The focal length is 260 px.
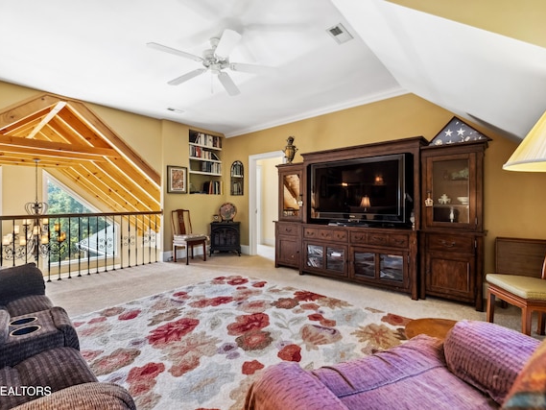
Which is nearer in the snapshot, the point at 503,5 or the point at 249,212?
the point at 503,5

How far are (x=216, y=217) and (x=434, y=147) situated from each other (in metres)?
4.20

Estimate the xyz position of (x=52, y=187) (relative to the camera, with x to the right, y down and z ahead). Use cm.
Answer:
(-613, -48, 727)

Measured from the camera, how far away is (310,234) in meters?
3.89

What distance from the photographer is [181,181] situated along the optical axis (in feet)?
16.9

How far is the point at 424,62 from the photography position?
2.11m

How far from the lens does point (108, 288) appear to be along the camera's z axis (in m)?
3.30

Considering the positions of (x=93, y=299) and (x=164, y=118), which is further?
(x=164, y=118)

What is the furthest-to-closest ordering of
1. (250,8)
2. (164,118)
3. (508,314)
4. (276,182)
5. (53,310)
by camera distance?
(276,182) > (164,118) > (508,314) > (250,8) > (53,310)

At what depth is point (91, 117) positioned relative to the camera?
13.5 feet

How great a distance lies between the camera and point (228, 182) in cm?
583

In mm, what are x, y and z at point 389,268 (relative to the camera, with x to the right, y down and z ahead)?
(1392, 762, 3173)

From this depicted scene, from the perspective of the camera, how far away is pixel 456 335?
102 cm

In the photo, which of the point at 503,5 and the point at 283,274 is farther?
the point at 283,274

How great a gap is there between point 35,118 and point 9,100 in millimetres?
929

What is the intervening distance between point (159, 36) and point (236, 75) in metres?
0.95

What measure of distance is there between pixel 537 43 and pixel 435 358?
53.2 inches

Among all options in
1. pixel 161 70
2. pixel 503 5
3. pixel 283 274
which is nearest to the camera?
pixel 503 5

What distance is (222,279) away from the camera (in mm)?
3615

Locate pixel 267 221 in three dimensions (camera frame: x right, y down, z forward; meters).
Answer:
(-0.14, 0.38, 6.03)

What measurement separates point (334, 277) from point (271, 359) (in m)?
2.11

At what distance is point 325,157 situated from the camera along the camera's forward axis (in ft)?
12.5

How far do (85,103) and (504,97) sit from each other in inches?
200
